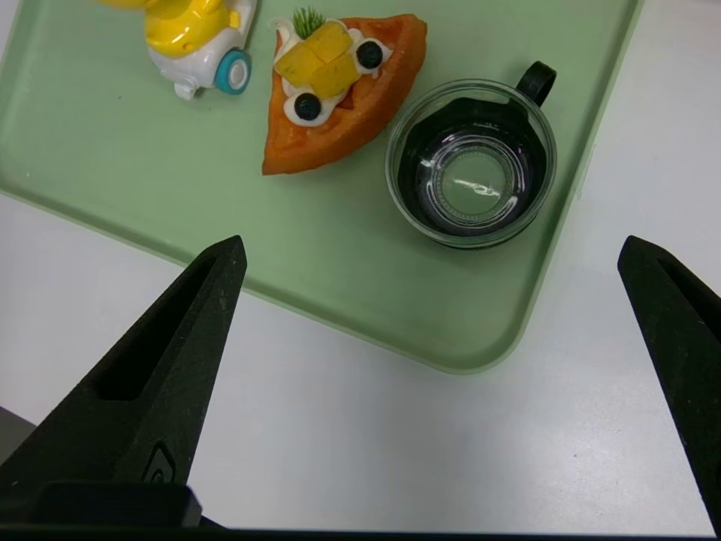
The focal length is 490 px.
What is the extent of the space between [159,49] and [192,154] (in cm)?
6.5

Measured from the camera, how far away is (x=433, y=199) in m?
0.259

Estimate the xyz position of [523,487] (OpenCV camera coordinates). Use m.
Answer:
(0.087, 0.116, 0.253)

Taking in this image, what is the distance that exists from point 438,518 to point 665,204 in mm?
206

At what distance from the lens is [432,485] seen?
0.266m

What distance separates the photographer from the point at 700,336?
0.258ft

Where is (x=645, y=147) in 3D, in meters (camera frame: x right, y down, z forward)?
(0.148, -0.064, 0.244)

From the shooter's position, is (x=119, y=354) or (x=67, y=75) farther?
(x=67, y=75)

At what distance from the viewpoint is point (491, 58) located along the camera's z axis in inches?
10.48

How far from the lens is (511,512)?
254 mm

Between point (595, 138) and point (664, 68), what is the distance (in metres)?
0.051

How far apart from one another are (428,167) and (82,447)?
0.215 metres

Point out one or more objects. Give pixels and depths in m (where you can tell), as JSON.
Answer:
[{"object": "green tray", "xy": [92, 149], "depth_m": 0.337}, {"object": "yellow duck toy", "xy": [193, 30], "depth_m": 0.266}, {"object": "clear glass bowl", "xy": [471, 161]}]

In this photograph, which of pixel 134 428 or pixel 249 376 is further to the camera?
pixel 249 376

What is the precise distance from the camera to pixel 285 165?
0.870 feet

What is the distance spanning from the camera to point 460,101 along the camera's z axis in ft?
0.750

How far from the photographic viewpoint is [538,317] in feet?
0.838

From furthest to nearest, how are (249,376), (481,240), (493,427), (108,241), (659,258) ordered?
(108,241)
(249,376)
(493,427)
(481,240)
(659,258)
